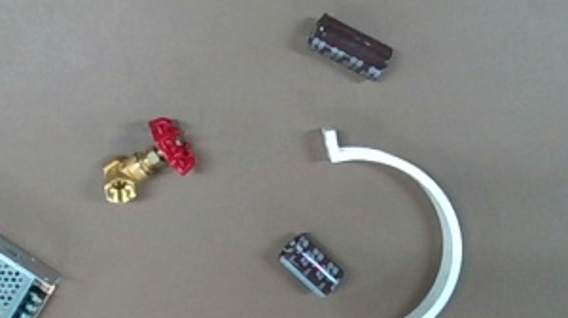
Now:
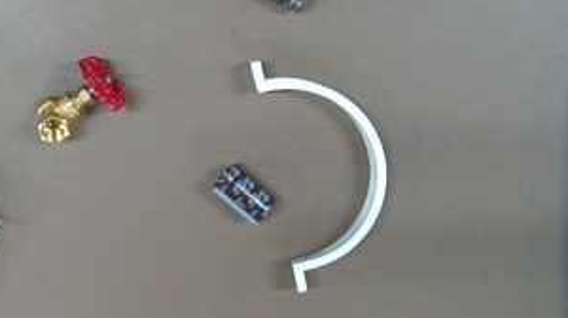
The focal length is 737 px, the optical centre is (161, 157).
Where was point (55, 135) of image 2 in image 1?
[121, 196]
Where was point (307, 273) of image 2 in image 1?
out of view
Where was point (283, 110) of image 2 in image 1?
[355, 181]
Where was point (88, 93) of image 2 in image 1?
[156, 155]
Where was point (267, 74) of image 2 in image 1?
[341, 143]
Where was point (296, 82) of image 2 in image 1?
[370, 152]
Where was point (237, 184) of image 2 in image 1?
[305, 255]
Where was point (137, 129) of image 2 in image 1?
[204, 193]
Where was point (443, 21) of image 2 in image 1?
[527, 96]
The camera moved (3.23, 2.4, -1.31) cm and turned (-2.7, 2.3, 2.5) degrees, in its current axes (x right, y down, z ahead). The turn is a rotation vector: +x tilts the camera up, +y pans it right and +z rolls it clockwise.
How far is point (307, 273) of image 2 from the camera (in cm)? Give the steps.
Match in image 1: out of view, so can't triangulate
Depth ~ 64.2 cm
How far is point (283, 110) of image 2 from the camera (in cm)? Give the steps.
Match in image 1: (355, 181)
Lens distortion: small
Without the rotation = (355, 181) rotated by (2.7, -2.3, -2.5) degrees = (324, 138)
Disparity in x = 324 - 283 = 41 px
Pixels from centre = 324 - 161 = 163 px
Depth = (focal length * move right - pixels from centre * move ahead) / disparity = (737 * 3.23 - 163 * (-1.31)) / 41 = (2380.51 - (-213.53)) / 41 = 2594.04 / 41 = 63.3 cm
